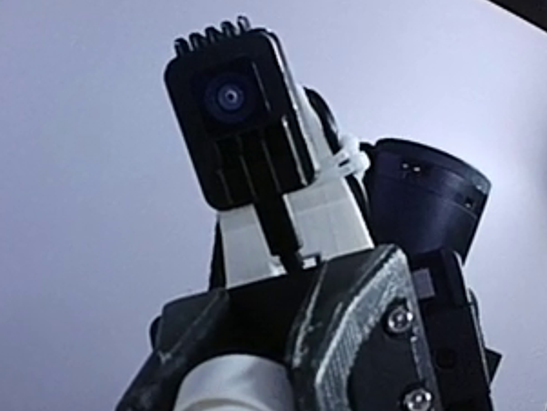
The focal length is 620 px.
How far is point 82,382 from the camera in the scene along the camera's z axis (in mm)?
761

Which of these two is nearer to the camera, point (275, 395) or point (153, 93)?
point (275, 395)

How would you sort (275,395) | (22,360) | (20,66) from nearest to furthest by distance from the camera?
1. (275,395)
2. (22,360)
3. (20,66)

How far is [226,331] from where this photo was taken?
0.16 m

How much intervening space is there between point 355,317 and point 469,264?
70.2 centimetres

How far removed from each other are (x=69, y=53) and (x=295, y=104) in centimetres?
72.3

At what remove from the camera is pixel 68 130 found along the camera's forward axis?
0.80 m

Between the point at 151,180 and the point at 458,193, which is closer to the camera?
the point at 458,193

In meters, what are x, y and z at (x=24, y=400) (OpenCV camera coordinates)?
(-0.331, 0.258, 0.757)

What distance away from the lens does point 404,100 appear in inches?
31.80

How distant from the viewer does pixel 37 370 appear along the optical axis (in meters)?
0.76

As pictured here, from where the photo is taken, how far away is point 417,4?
2.702 feet

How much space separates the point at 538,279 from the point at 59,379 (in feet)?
2.14

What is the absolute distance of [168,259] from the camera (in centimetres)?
78.2

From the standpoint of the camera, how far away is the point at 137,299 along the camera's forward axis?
2.543 ft

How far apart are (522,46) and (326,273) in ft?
2.58

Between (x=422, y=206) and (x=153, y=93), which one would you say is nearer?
(x=422, y=206)

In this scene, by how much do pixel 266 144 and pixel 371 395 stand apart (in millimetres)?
76

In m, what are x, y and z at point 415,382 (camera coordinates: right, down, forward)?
(0.036, 0.044, 0.149)

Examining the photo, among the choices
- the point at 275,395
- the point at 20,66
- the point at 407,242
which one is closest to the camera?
the point at 275,395

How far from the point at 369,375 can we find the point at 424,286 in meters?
0.04

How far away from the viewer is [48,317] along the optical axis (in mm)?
772

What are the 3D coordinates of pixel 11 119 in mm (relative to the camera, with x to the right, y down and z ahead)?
(-359, -124, 805)
